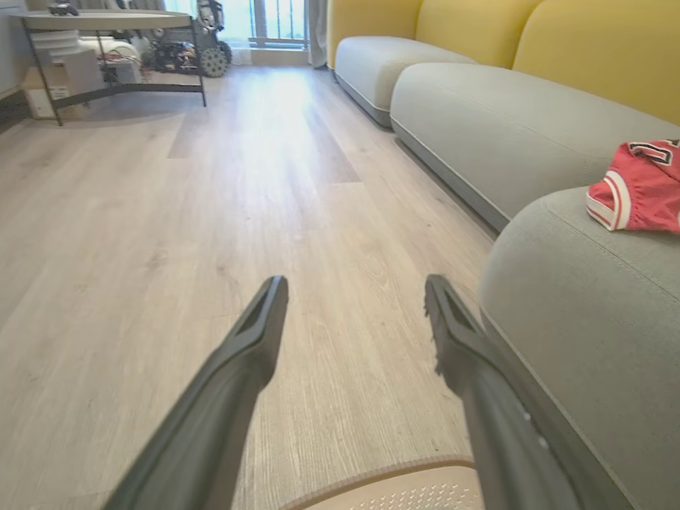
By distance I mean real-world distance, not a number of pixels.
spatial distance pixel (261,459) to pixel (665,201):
25.8 in
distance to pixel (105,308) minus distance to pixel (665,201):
15.6 in
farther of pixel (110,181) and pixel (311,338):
Pixel (110,181)
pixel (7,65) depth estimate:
60.4 in
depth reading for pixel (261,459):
21.1 in
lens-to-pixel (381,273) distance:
34.8 in
